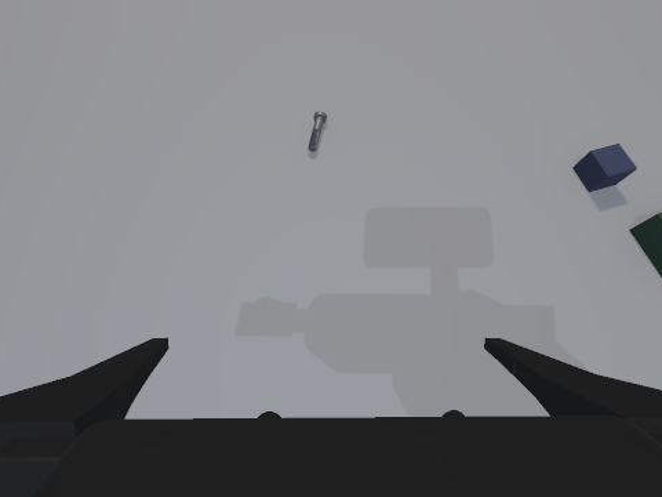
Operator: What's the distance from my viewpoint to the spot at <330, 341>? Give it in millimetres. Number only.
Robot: 221
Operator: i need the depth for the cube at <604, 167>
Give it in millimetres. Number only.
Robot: 251
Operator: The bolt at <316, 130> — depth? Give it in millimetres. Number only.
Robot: 270
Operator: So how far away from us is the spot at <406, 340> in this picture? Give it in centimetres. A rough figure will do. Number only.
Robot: 22
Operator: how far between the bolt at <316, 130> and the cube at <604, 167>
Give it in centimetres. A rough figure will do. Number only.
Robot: 18
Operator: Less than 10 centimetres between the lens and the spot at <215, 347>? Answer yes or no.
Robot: No.
